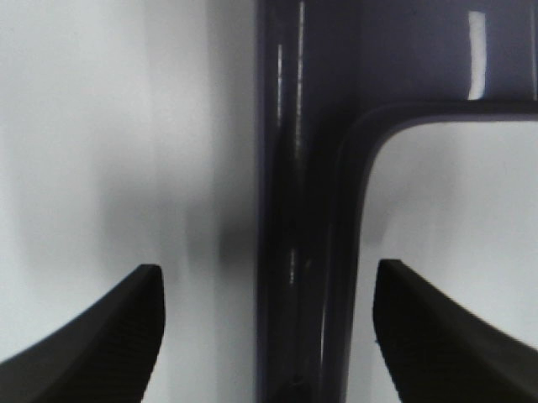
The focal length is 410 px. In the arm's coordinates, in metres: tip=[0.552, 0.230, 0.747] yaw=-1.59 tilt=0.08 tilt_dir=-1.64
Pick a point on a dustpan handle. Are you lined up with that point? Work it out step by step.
Dustpan handle: pixel (294, 211)
Spot straight below the gripper: (262, 260)
Gap right in the picture: about 0.011 m
Gap up in the picture: about 0.016 m
Picture right, in the arm's axes = (cos(yaw), sin(yaw)) = (cos(-1.59), sin(-1.59)) = (-0.019, -1.000)
Picture up, in the arm's axes = (-sin(yaw), cos(yaw)) = (1.000, -0.019)
Move = gap right * picture right + gap up * picture up = 0.011 * (-0.019, -1.000) + 0.016 * (1.000, -0.019) = (0.016, -0.011) m
New position = tip + move = (0.552, 0.230) + (0.016, -0.011) = (0.568, 0.219) m
Length of the move = sqrt(0.016^2 + (-0.011)^2) = 0.019 m
Lined up (within 0.02 m)? 0.019 < 0.02, so yes
